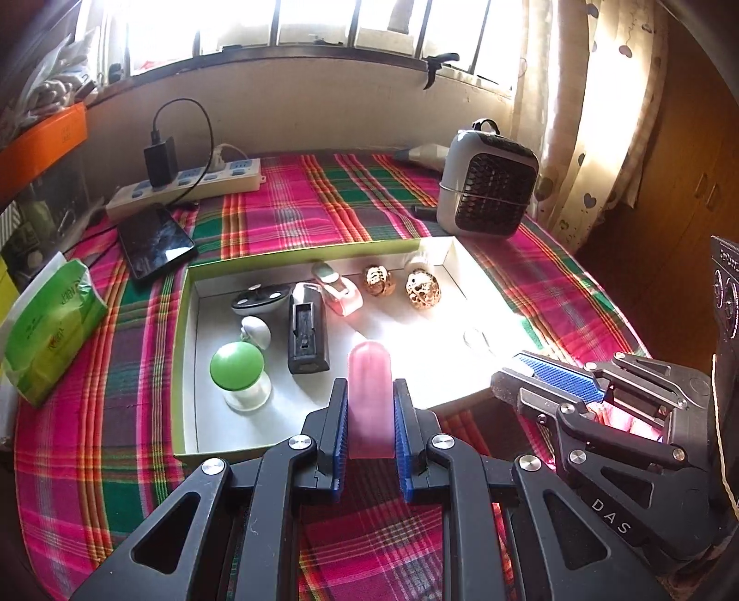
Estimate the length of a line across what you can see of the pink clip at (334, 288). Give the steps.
Real span ≈ 5.0 cm
Endpoints: (312, 266), (356, 310)
Span in pixels = sqrt((356 - 312)^2 + (310 - 266)^2) = 62 px
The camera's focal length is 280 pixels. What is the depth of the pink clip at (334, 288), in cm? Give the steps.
Depth = focal length * real span / span in pixels = 280 * 5.0 / 62 = 22.6 cm
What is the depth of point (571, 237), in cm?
75.6
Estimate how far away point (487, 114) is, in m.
0.508
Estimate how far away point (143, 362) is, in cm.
16.7
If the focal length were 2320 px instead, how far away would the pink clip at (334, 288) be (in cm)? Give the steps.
Depth = focal length * real span / span in pixels = 2320 * 5.0 / 62 = 187.1 cm
